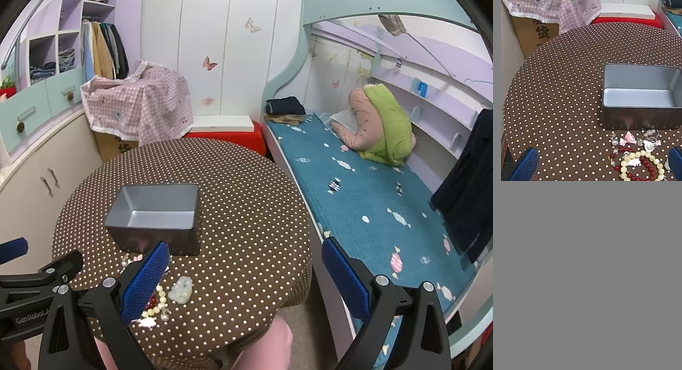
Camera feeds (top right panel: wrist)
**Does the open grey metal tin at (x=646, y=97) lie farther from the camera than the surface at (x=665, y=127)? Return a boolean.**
true

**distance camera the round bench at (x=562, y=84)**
14.0 in

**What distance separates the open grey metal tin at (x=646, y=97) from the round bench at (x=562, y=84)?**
7.2 in

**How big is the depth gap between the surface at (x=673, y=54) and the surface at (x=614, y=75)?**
4.1 in

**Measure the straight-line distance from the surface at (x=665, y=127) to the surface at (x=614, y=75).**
5.3 in

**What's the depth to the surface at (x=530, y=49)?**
48.2 in

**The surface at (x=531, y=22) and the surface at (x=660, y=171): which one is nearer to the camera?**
the surface at (x=660, y=171)

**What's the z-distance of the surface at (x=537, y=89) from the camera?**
13.9 in

